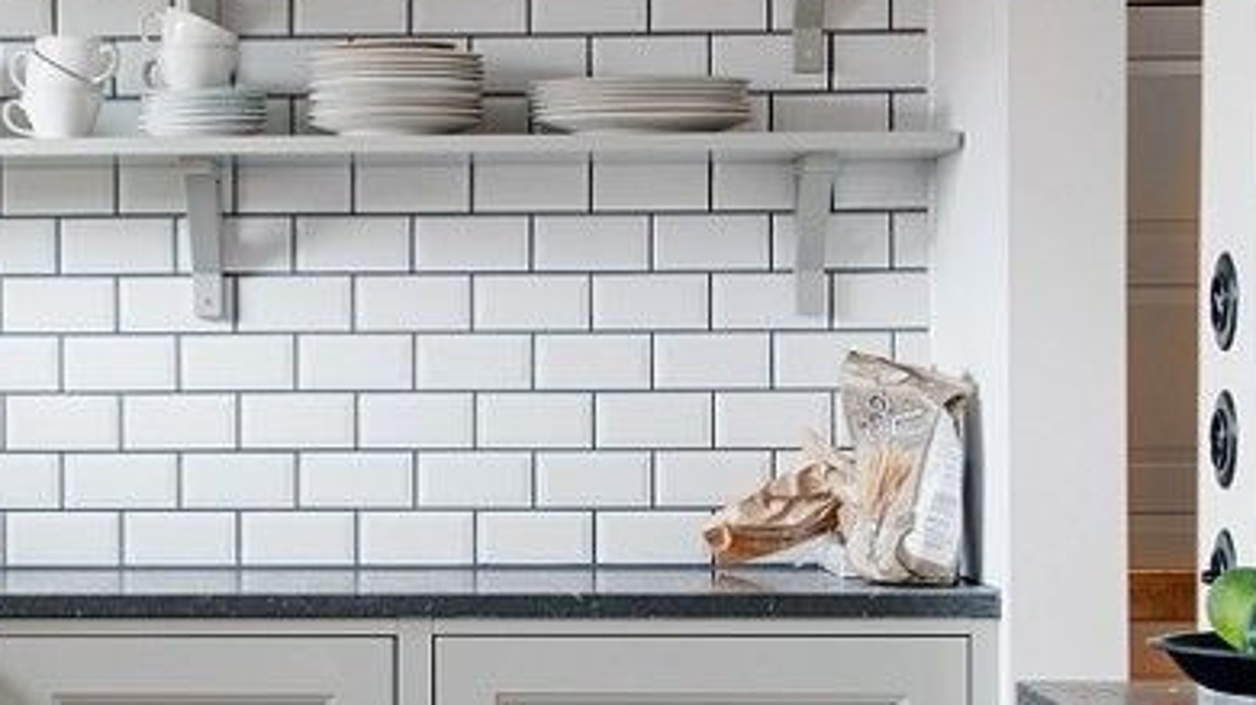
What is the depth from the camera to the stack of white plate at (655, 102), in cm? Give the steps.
Opposite edges: (529, 106), (753, 106)
Actual size across the line of sight: about 29.1 cm
Size in pixels = 753 - 529 = 224 px
Focal length: about 3000 px
Distance from the camera = focal length * actual size / size in pixels = 3000 * 29.1 / 224 = 389.7 cm
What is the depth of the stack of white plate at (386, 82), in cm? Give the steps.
Opposite edges: (307, 90), (485, 86)
Actual size across the line of sight: about 23.3 cm
Size in pixels = sqrt((485 - 307)^2 + (90 - 86)^2) = 178 px
Distance from the camera = focal length * actual size / size in pixels = 3000 * 23.3 / 178 = 392.7 cm
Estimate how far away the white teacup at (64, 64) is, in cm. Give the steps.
Opposite edges: (15, 67), (112, 67)
Actual size across the line of sight: about 12.9 cm
Size in pixels = 112 - 15 = 97 px
Distance from the camera = focal length * actual size / size in pixels = 3000 * 12.9 / 97 = 399.0 cm
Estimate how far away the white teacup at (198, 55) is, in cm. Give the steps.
Opposite edges: (147, 60), (239, 60)
Actual size across the line of sight: about 12.2 cm
Size in pixels = 239 - 147 = 92 px
Distance from the camera = focal length * actual size / size in pixels = 3000 * 12.2 / 92 = 397.8 cm
